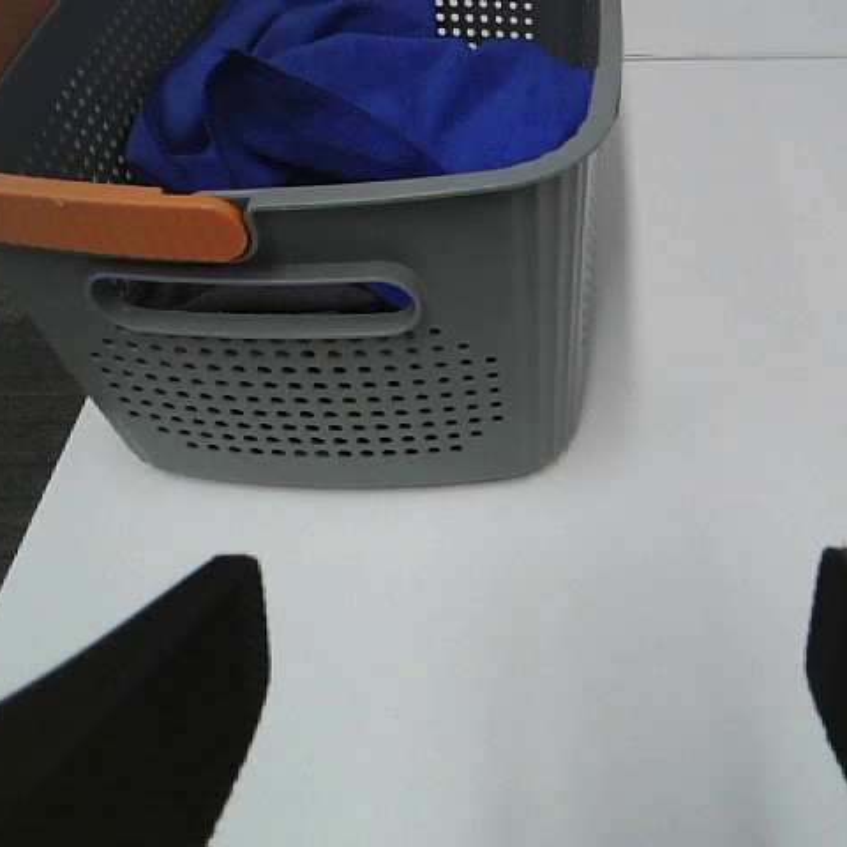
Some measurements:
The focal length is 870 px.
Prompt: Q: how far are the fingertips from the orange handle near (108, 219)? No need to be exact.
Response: The orange handle near (108, 219) sits 0.23 m from the gripper's fingertips.

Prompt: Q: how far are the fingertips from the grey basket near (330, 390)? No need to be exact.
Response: The grey basket near (330, 390) sits 0.26 m from the gripper's fingertips.

